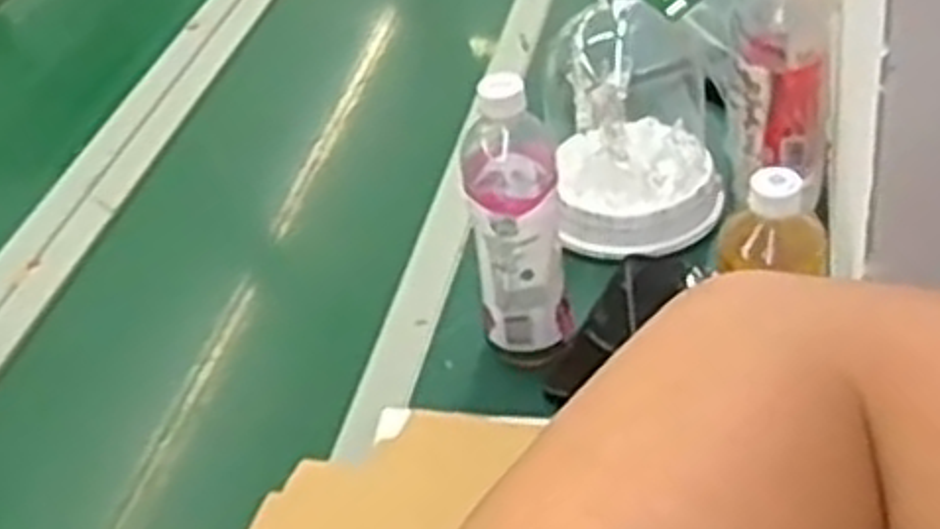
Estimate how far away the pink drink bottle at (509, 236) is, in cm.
87.4
